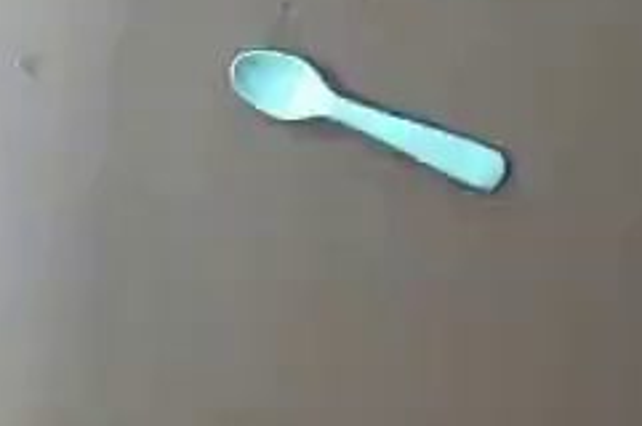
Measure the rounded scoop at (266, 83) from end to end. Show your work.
Real span ≈ 5.0 cm
Edges: (233, 83), (326, 83)
Apparent span = 326 - 233 = 93 px
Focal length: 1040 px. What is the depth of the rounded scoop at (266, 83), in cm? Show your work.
Depth = focal length × real span / apparent span = 1040 × 5.0 / 93 = 55.9 cm
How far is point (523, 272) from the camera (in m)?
0.576
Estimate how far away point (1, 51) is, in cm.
55.5
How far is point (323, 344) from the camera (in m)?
0.586
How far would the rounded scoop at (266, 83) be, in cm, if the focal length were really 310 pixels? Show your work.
Depth = focal length × real span / apparent span = 310 × 5.0 / 93 = 16.7 cm
